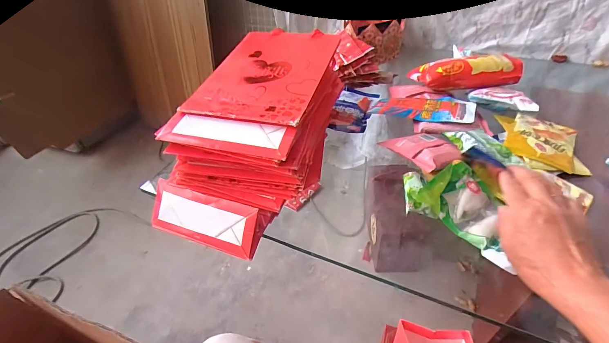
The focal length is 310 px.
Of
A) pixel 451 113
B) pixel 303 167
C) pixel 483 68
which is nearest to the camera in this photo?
pixel 303 167

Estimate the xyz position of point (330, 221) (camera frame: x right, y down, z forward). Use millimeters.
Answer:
(90, 174, 1073)

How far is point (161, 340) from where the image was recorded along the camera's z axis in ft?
2.599

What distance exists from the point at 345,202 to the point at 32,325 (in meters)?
0.858

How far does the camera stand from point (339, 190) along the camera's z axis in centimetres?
112.4

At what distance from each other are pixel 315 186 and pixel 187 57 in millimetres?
669

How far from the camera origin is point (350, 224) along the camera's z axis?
1071 millimetres

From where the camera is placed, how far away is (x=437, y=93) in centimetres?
67.9

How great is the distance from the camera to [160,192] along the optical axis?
49.6 cm

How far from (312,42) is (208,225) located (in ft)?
1.169

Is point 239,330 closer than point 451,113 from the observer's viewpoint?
No

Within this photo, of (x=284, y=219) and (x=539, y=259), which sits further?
(x=284, y=219)

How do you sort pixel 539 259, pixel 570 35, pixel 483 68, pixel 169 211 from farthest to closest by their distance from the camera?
1. pixel 570 35
2. pixel 483 68
3. pixel 169 211
4. pixel 539 259

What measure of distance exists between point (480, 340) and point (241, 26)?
4.007 feet

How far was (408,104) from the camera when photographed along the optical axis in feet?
2.072

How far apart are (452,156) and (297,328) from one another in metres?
0.591

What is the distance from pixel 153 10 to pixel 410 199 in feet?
3.570

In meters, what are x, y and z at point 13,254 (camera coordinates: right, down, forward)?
(-0.983, 0.280, 1.046)

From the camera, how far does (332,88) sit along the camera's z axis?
0.538 metres

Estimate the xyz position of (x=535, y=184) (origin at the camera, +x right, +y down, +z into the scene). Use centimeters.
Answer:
(25.5, 1.5, 34.1)

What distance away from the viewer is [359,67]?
713mm

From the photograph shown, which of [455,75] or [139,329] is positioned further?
[139,329]

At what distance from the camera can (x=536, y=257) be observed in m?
0.291
